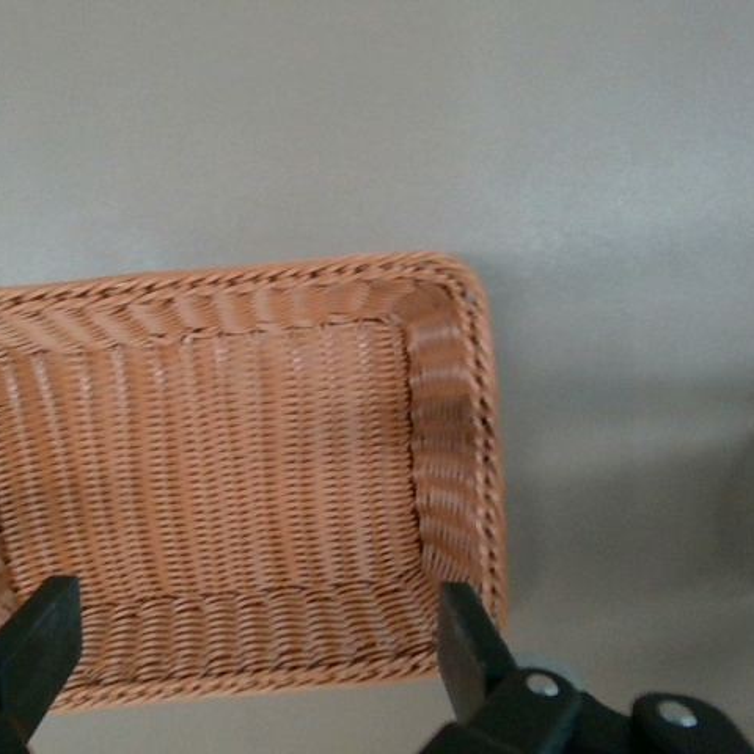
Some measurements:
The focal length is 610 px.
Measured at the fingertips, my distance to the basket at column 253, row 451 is 23.1 centimeters.
